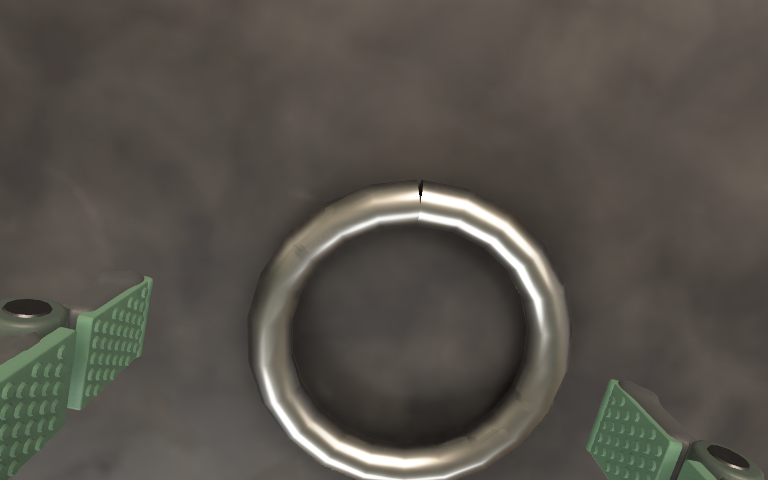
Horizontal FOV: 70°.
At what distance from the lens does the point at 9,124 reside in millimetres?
185

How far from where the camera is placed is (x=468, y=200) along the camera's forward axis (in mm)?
179

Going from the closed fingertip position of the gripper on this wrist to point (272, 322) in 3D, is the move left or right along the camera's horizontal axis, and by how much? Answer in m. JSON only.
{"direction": "left", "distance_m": 0.036}

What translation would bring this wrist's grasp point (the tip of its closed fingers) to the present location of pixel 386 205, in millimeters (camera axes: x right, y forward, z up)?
(2, 12, 49)

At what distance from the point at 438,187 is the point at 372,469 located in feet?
0.341

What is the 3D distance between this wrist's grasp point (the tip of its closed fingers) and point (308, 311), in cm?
4.6

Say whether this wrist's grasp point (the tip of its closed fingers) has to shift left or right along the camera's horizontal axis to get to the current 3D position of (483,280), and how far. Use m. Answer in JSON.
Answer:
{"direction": "right", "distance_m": 0.038}

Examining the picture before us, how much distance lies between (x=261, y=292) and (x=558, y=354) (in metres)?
0.104

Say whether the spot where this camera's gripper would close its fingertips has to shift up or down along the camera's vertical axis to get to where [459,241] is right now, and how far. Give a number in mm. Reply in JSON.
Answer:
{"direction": "up", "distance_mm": 37}

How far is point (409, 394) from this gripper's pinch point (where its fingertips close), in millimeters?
50

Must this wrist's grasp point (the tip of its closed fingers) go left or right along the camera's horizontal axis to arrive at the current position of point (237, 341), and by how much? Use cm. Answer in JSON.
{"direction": "left", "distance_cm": 5.3}

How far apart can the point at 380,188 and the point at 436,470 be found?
104mm

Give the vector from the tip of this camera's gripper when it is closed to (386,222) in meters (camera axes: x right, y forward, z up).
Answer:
(0.002, 0.014, 0.044)

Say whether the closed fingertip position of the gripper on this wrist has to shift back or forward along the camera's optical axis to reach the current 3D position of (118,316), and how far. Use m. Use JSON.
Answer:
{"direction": "back", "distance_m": 0.028}

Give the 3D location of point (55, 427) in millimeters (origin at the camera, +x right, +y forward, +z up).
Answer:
(-70, 118, -40)

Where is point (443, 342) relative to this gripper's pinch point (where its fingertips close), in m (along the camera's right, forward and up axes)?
(0.024, 0.039, 0.000)

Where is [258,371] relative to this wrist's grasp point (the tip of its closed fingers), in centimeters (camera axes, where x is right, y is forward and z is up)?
(-4.2, 2.4, -0.8)

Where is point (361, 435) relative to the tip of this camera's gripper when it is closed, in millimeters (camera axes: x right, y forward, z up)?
(-7, 40, -35)

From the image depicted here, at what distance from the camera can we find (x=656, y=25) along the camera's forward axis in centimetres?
18.3

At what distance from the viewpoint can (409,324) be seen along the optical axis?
20.4 cm
